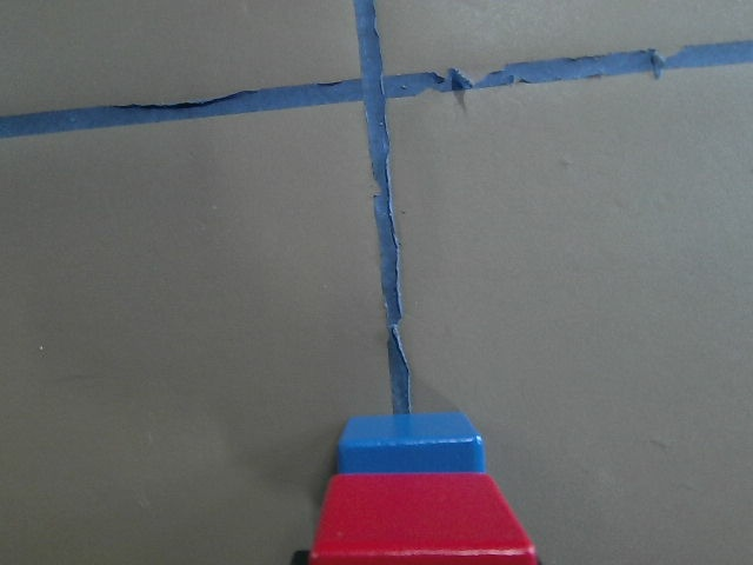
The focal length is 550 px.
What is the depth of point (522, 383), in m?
0.23
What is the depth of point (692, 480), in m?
0.23
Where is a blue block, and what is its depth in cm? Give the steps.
Pixel: (408, 443)
Edge pixels: (339, 444), (483, 442)
Size in the image = sqrt((483 - 339)^2 + (444 - 442)^2) = 144 px
Real size: about 4.9 cm
Distance from the camera = focal length * real size / size in the image = 550 * 4.9 / 144 = 18.7 cm
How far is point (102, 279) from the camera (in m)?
0.24
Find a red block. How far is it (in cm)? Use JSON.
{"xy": [422, 518], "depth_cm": 14.1}
